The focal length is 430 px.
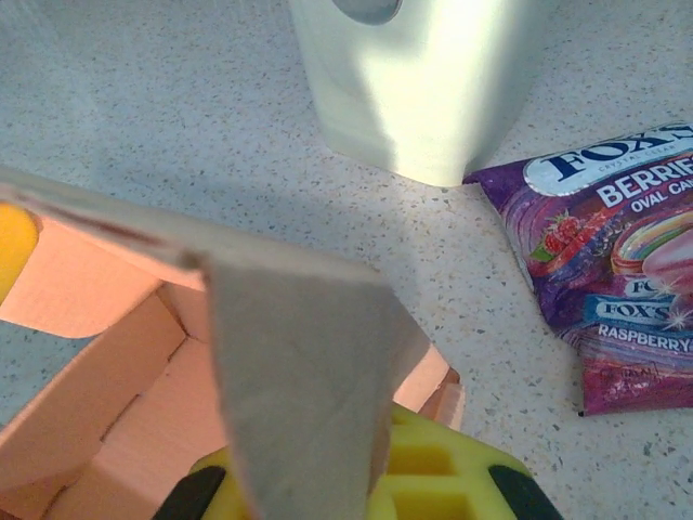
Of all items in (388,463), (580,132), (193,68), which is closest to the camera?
(388,463)

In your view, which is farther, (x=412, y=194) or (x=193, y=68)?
(x=193, y=68)

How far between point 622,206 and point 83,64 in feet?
1.571

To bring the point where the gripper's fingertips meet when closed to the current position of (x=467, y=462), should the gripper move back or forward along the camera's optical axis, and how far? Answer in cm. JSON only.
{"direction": "back", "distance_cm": 2.9}

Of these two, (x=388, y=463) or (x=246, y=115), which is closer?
(x=388, y=463)

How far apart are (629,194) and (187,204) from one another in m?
0.257

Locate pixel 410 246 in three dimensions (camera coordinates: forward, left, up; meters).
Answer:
(0.245, -0.036, 0.010)

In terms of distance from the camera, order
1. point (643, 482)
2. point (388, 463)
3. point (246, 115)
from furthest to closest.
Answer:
point (246, 115), point (643, 482), point (388, 463)

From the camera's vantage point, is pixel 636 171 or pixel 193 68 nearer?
pixel 636 171

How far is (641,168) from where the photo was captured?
200 mm

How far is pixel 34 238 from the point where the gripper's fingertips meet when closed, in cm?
12.4

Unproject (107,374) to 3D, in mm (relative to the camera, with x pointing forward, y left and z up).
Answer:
(190, 109, -50)

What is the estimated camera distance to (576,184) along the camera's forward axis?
0.682 ft

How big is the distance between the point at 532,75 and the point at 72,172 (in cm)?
34.5

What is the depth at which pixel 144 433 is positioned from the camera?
0.194m

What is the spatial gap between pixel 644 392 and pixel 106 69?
1.594 feet

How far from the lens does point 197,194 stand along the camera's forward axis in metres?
0.291

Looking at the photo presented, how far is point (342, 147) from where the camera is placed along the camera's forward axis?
28.9cm

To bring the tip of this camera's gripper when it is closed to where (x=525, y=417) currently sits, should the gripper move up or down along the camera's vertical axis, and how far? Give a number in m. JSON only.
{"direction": "down", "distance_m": 0.033}

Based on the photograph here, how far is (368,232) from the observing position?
0.834 ft

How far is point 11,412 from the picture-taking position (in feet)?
0.713

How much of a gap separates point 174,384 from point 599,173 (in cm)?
23.2

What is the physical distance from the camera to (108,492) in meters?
0.182

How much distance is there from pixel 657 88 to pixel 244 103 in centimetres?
30.6

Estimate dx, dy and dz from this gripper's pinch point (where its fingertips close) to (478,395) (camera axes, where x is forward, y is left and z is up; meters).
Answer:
(0.100, -0.058, -0.026)

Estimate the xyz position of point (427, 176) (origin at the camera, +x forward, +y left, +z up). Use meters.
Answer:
(0.263, -0.049, 0.055)

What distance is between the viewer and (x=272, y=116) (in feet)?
1.083
